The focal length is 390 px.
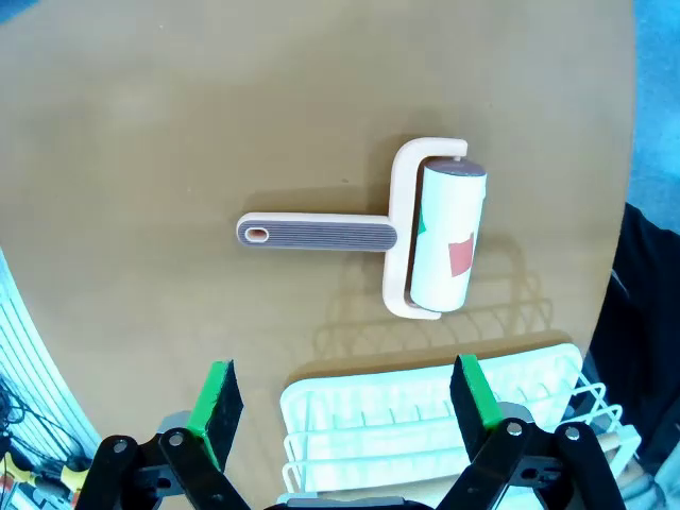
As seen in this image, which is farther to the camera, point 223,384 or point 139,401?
point 139,401

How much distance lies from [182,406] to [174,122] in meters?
0.28

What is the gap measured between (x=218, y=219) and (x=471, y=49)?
0.22 m

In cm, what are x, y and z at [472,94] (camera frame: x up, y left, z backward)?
(11.8, -9.4, -24.3)

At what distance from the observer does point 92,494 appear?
0.228ft

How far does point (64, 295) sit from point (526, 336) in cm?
44.7

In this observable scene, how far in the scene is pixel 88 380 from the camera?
1.143ft

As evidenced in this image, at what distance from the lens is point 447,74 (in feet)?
0.78

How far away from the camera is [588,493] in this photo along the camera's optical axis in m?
0.07

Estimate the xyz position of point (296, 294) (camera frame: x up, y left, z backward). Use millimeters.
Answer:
(-27, 34, -309)

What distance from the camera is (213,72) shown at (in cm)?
23.0

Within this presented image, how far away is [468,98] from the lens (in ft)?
0.80

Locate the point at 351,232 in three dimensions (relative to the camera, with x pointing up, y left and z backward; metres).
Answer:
(0.020, -0.009, -0.270)

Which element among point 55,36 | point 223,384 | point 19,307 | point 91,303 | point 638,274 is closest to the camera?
point 223,384

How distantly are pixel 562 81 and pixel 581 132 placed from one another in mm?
45

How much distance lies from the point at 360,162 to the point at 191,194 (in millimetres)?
126

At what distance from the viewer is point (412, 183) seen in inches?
10.09

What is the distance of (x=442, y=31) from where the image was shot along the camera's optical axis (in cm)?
22.3

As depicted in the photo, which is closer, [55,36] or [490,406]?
[490,406]

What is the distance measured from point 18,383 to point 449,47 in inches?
29.33

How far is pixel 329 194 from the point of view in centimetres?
27.4

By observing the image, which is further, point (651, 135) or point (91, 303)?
point (651, 135)

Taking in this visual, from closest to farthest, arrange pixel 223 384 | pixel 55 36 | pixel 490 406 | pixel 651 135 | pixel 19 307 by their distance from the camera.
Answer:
pixel 490 406, pixel 223 384, pixel 55 36, pixel 19 307, pixel 651 135
